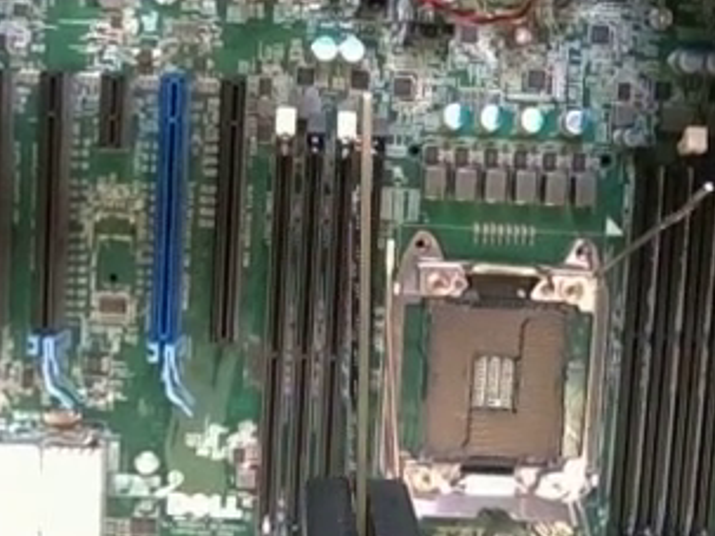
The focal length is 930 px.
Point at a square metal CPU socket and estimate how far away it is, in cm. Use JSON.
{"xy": [494, 404], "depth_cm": 32.5}
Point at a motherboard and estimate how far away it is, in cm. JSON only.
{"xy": [211, 234], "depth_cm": 32.1}
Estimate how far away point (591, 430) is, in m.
0.327
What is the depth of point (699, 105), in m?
0.318
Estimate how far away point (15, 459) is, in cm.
32.2
